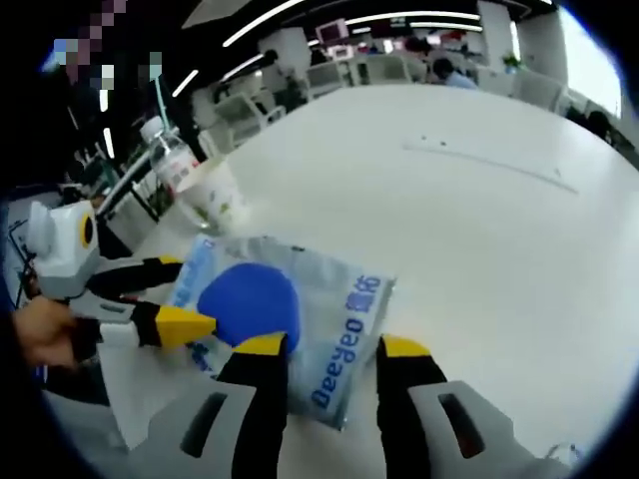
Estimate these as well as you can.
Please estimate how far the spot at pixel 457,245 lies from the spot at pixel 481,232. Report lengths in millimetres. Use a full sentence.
The segment joining the spot at pixel 457,245 and the spot at pixel 481,232 has a length of 31 mm.
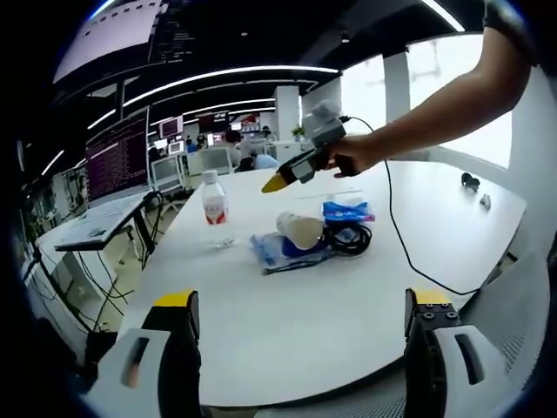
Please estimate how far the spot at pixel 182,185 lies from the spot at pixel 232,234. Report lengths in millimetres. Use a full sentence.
The segment joining the spot at pixel 182,185 and the spot at pixel 232,234 has a length of 2618 mm.
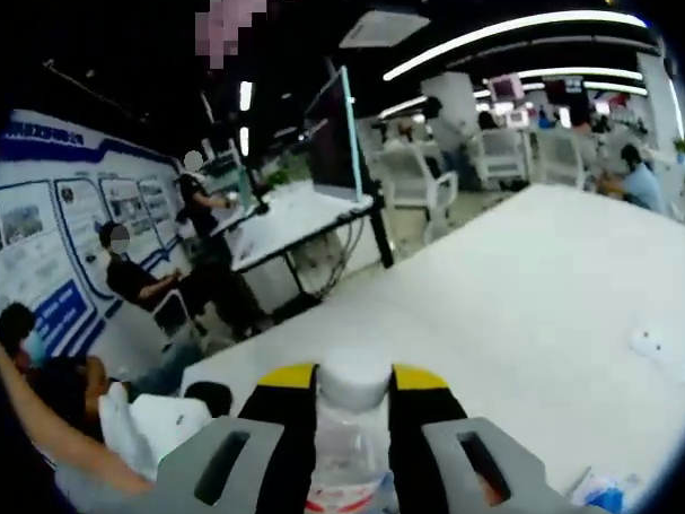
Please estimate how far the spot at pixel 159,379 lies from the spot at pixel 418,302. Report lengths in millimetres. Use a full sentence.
The segment joining the spot at pixel 159,379 and the spot at pixel 418,302 has a length of 863 mm.
